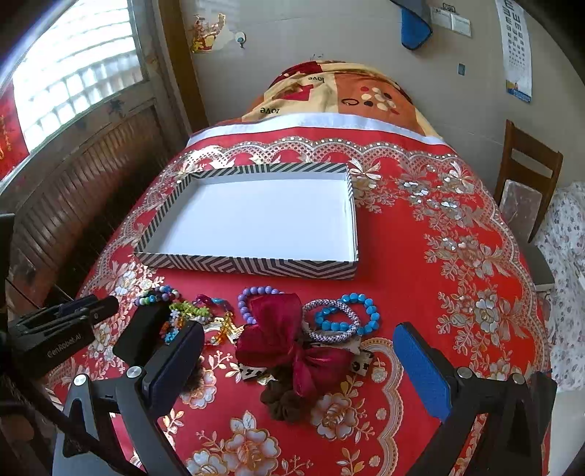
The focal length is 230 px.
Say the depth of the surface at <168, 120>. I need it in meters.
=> 0.616 m
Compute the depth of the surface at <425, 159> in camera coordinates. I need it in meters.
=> 0.414 m
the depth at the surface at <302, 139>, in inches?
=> 17.9 in
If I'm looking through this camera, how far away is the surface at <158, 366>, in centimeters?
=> 7.0 cm
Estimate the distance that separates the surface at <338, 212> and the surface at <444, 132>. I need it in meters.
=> 0.715 m
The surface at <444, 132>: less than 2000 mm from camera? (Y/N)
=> Y
